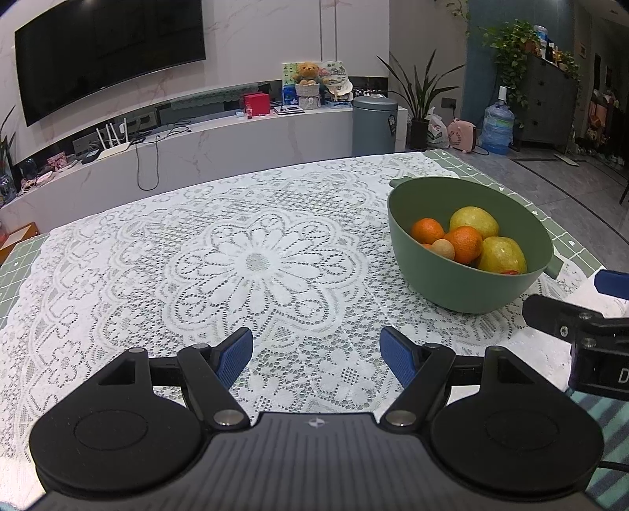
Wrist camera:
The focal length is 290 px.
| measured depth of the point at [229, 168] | 1534 mm. |
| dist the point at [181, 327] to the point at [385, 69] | 2074 mm. |
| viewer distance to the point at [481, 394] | 65 mm. |
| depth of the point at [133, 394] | 62 mm. |
